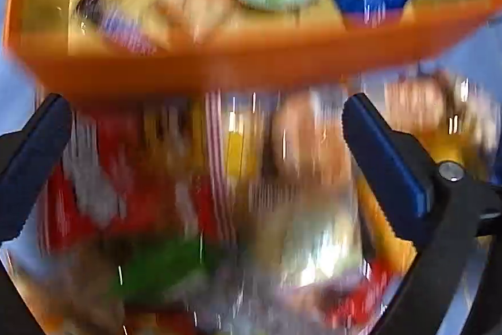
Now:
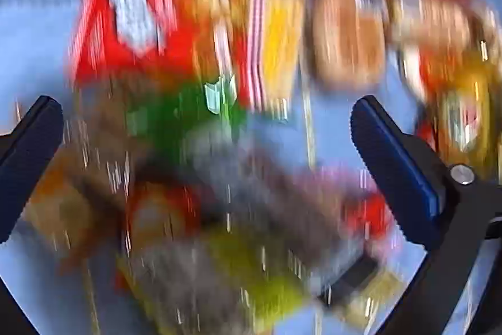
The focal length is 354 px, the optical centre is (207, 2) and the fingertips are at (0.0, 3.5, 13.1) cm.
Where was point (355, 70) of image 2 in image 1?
[319, 182]
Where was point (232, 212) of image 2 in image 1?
out of view
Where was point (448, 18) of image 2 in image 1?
[418, 99]
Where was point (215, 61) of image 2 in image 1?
[178, 216]
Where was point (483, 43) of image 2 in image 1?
[455, 117]
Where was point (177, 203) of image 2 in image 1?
[171, 328]
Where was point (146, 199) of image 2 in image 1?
[142, 330]
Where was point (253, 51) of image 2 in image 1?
[214, 193]
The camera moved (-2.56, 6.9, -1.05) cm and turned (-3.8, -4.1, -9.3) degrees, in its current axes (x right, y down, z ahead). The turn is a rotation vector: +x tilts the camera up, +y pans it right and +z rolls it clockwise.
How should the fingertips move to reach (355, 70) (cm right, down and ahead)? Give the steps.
Same point in image 1: (319, 182)
Lens distortion: too large to triangulate
Estimated depth ≈ 21.2 cm
Right of the camera ≈ 9.6 cm
Down from the camera ≈ 4.4 cm
Offset = (right, down, depth) - fingertips = (9.6, 4.4, 21.2) - (0.0, 3.5, 13.1) = (9.6, 0.9, 8.1) cm
Would the fingertips close on that exact spot? no
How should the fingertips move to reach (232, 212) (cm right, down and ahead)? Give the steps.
Same point in image 1: out of view, so can't triangulate
Estimated depth ≈ 15.5 cm
Right of the camera ≈ 1.3 cm
Down from the camera ≈ 10.6 cm
Offset = (right, down, depth) - fingertips = (1.3, 10.6, 15.5) - (0.0, 3.5, 13.1) = (1.3, 7.1, 2.4) cm
Would the fingertips close on that exact spot? no
